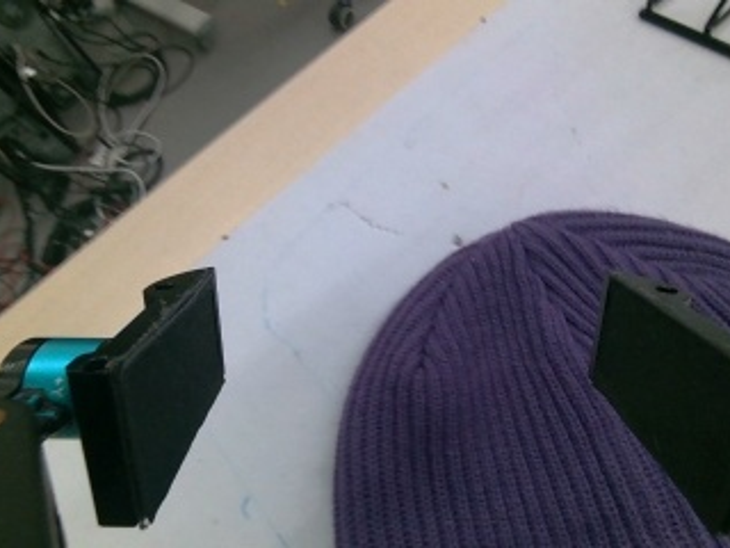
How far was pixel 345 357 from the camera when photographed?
0.744 ft

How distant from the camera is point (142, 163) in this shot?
48.72 inches

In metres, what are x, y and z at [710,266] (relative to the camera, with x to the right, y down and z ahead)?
(0.132, -0.003, 0.190)

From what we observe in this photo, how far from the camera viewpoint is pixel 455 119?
0.270 metres

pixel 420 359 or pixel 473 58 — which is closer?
pixel 420 359

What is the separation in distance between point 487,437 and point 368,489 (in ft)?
0.157

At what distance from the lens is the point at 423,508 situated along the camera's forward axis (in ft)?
0.582

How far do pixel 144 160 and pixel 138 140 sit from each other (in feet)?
0.257

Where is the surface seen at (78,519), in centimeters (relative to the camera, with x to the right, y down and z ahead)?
(-13.0, 11.1, 22.1)

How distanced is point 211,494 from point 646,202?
0.772ft

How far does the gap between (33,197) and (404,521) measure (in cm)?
144.6

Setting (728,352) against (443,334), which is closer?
(728,352)

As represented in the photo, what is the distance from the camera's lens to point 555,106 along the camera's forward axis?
0.853 feet

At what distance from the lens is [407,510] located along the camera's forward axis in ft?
0.583

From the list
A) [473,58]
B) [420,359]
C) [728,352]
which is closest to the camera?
[728,352]

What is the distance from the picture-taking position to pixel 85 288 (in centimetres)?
29.5

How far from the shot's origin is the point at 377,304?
0.770 feet

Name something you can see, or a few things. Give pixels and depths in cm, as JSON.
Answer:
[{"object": "ribbed purple knit", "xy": [512, 377], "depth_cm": 18.9}]
